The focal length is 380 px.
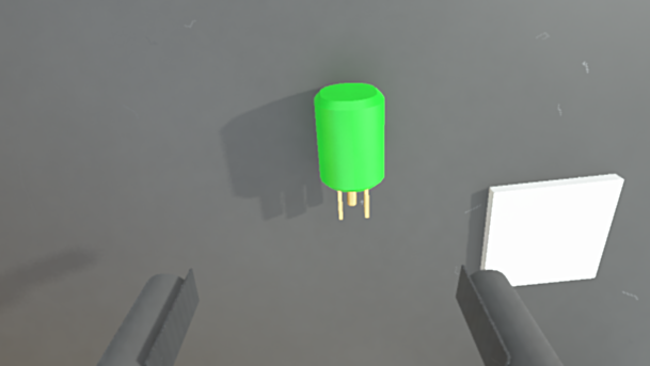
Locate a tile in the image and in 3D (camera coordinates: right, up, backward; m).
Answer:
(549,228), at (0.127, -0.026, -0.213)

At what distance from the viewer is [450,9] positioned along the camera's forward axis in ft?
0.543

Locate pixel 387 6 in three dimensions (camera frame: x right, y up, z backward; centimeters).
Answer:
(2.7, 7.6, -16.5)

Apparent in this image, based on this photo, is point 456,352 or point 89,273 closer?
point 89,273

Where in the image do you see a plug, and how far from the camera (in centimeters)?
(350,139), 15.4 centimeters

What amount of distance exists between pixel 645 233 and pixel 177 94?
0.902ft

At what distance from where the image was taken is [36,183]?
0.201 meters

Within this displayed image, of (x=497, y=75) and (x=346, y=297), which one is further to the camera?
(x=346, y=297)

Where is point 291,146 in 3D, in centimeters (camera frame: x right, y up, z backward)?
(-1.7, 1.9, -19.4)

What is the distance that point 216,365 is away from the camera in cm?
27.1

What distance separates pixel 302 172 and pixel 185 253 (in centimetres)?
8.8

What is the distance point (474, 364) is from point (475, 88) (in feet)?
0.678

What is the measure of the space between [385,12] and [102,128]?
14.6 centimetres

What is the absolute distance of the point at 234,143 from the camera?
19.3cm

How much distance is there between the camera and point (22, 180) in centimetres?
20.0

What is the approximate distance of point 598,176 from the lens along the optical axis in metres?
0.204

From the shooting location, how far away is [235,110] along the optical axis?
0.185 metres

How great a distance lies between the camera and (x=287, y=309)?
247 mm

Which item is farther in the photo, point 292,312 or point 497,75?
point 292,312
